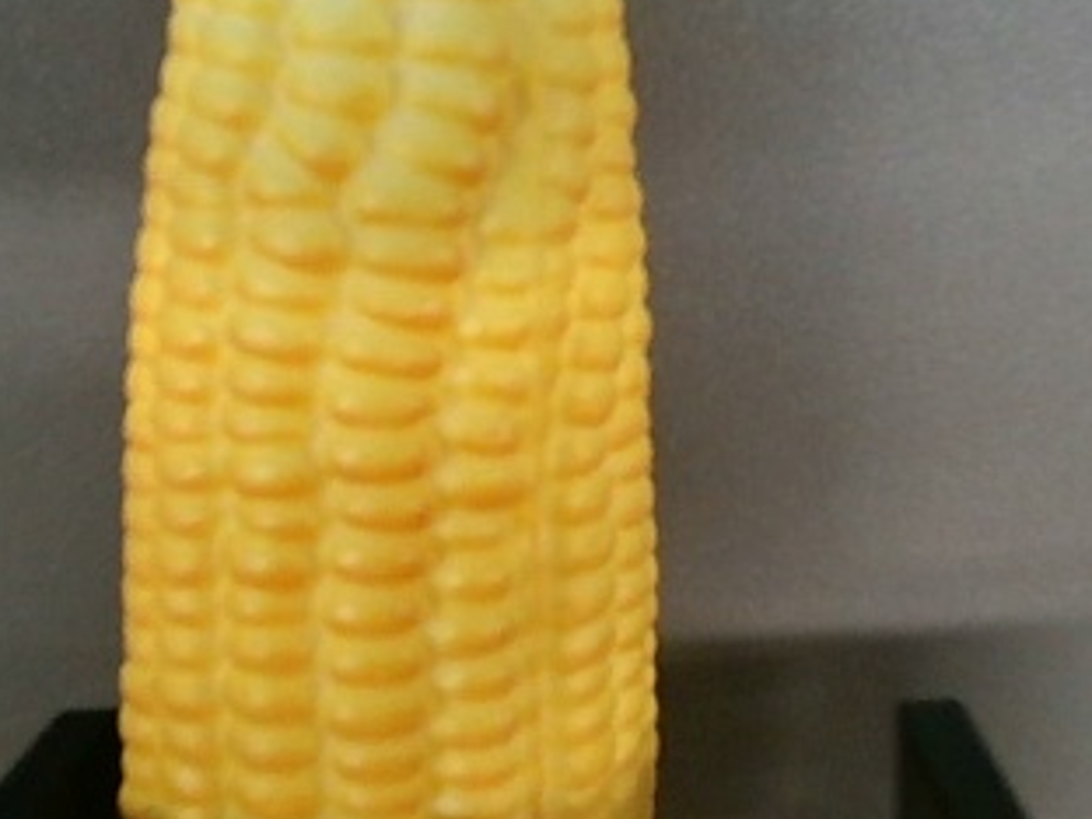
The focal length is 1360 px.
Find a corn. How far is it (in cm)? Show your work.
Position in the image: (383, 421)
Edges: (138, 274), (642, 274)
Size in pixels = 642 − 138 = 504 px
Physical size ≈ 4.2 cm
Depth = focal length × physical size / size in pixels = 1360 × 4.2 / 504 = 11.3 cm
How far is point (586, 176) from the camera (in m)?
0.110
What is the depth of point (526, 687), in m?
0.114
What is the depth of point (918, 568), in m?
0.150
